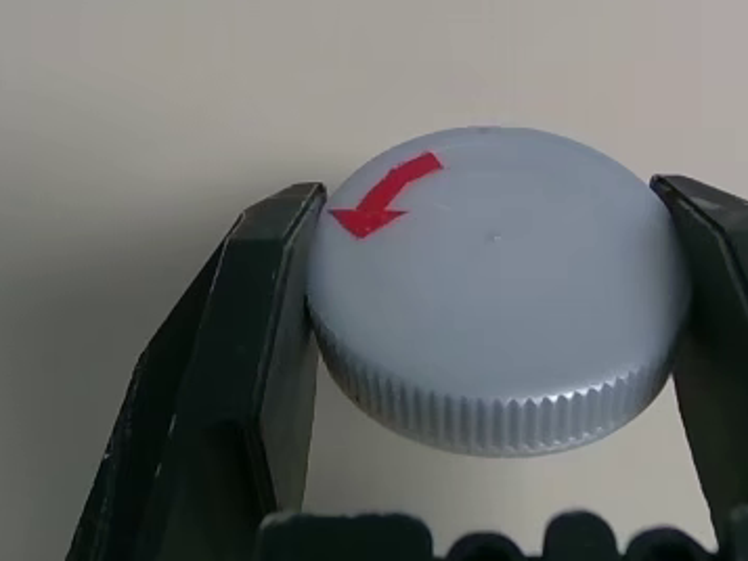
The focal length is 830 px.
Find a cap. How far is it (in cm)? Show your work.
Position in the image: (497, 283)
Edges: (309, 293), (688, 293)
Apparent span = 688 - 309 = 379 px
True span ≈ 4.7 cm
Depth = focal length * true span / apparent span = 830 * 4.7 / 379 = 10.3 cm
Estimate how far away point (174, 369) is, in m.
0.084
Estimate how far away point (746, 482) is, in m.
0.085
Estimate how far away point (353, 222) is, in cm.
11.0
